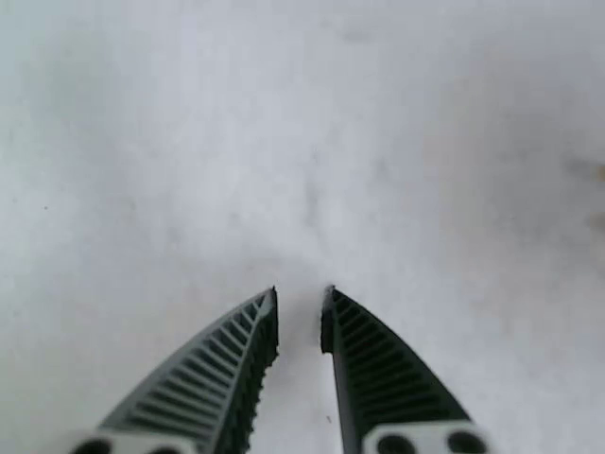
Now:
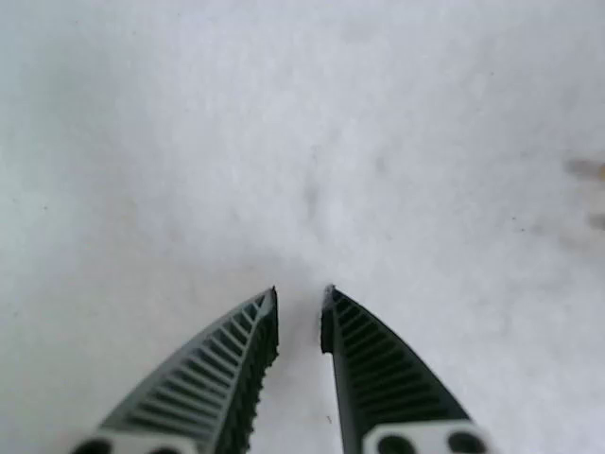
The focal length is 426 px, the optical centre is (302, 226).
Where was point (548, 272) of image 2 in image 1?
[548, 274]
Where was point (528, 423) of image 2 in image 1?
[528, 424]
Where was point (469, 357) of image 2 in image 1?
[468, 358]
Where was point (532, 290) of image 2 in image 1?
[532, 292]
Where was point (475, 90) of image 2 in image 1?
[475, 91]
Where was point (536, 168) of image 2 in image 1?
[536, 170]
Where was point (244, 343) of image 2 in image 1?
on the gripper
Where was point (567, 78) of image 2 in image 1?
[568, 78]
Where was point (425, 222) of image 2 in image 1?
[425, 224]
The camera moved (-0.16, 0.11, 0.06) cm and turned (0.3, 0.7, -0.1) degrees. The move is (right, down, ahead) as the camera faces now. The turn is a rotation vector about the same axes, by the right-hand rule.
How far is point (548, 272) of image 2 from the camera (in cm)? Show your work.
Match in image 1: (548, 274)
Lens distortion: small
With the camera's turn undone = (548, 274) rotated by (-0.3, -0.7, 0.1) degrees = (541, 276)
Shift in x = 541 - 548 = -7 px, too small to triangulate
Depth by eye ≈ 12.0 cm
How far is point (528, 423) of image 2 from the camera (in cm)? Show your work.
Match in image 1: (528, 424)
Lens distortion: small
With the camera's turn undone = (528, 424) rotated by (-0.3, -0.7, 0.1) degrees = (522, 426)
Shift in x = 522 - 528 = -6 px, too small to triangulate
Depth by eye ≈ 12.1 cm
